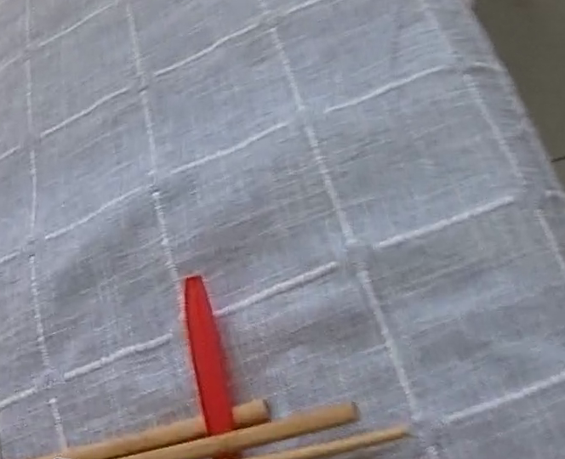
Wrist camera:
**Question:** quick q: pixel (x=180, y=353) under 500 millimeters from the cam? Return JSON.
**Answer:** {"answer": true}

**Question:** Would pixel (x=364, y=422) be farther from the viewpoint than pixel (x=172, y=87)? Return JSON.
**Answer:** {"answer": false}

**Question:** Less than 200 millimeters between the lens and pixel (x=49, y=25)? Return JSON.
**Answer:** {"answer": false}

